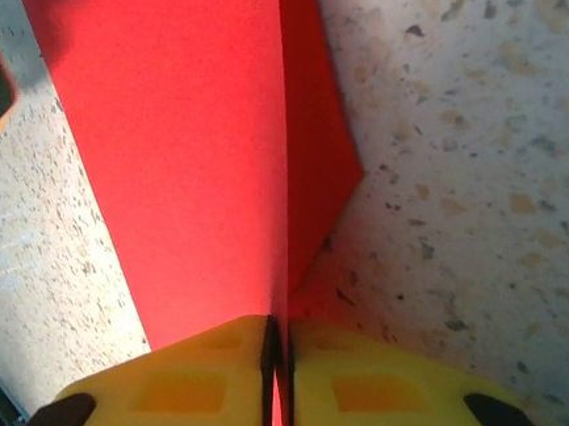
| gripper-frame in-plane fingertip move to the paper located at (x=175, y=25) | 19 millimeters to the left, 50 millimeters up |
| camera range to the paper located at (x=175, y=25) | 99 millimeters |
